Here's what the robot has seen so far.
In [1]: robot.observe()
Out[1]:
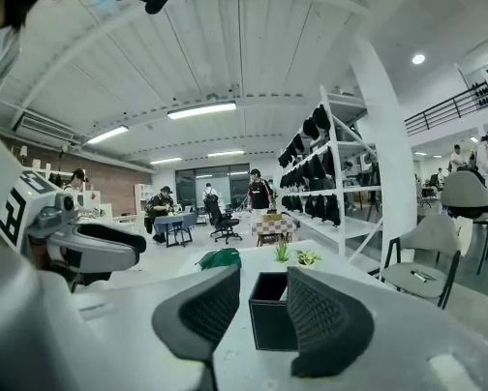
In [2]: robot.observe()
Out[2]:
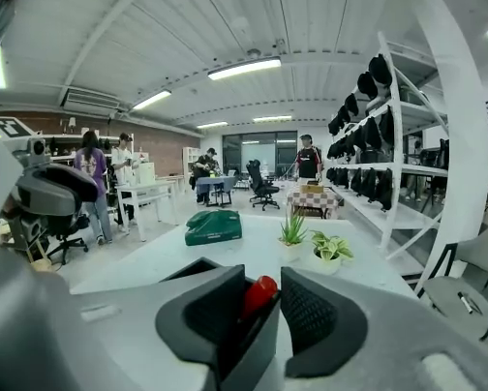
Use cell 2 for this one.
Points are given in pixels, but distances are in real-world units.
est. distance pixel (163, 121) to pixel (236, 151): 289 centimetres
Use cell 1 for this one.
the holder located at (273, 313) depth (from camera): 17 centimetres
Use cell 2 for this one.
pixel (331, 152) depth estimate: 198 centimetres
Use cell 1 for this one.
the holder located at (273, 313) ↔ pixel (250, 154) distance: 447 centimetres
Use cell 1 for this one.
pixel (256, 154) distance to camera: 440 centimetres
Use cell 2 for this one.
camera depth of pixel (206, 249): 37 centimetres
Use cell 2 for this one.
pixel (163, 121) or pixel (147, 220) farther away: pixel (163, 121)
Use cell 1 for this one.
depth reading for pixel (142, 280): 171 centimetres
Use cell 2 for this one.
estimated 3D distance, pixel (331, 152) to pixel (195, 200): 383 centimetres
